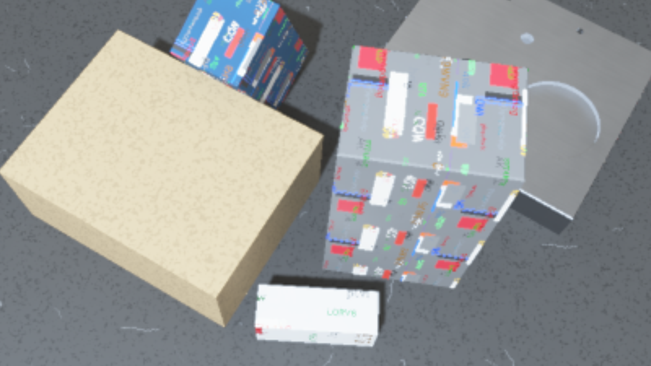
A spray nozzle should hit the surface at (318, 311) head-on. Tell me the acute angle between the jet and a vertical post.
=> 0 degrees
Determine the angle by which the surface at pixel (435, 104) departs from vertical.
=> 90 degrees
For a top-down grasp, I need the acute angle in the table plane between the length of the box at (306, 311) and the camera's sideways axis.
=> 3 degrees
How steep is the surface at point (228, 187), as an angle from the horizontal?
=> 0 degrees
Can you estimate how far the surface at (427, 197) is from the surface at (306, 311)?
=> 101mm
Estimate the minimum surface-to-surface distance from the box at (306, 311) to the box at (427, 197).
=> 17mm
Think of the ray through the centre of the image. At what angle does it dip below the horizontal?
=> 63 degrees
